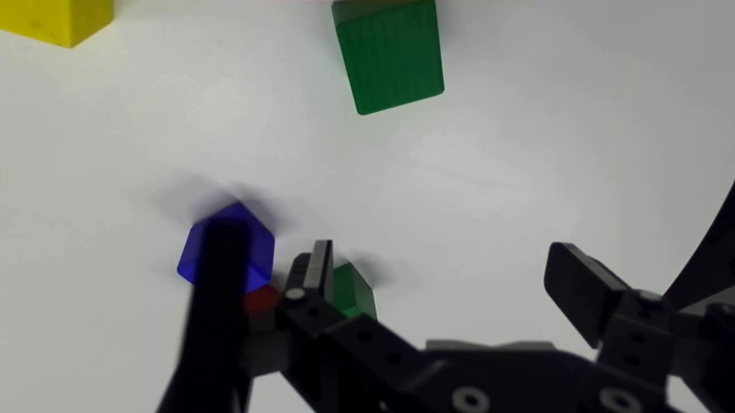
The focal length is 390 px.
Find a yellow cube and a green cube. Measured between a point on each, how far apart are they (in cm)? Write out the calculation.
Yellow cube: at (60, 22), depth ~ 17.5 cm
Green cube: at (386, 29), depth ~ 19.3 cm
Offset in the image plane ~ 14.7 cm
Depth offset = 19.3 - 17.5 = 1.8 cm
Total distance = sqrt(offset in the image plane**2 + depth offset**2) = sqrt(14.7**2 + 1.8**2) = 14.8 cm
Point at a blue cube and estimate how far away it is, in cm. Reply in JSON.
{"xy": [259, 274], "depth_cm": 28.8}
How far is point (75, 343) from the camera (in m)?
0.39
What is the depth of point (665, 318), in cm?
10.6
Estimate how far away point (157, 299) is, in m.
0.36
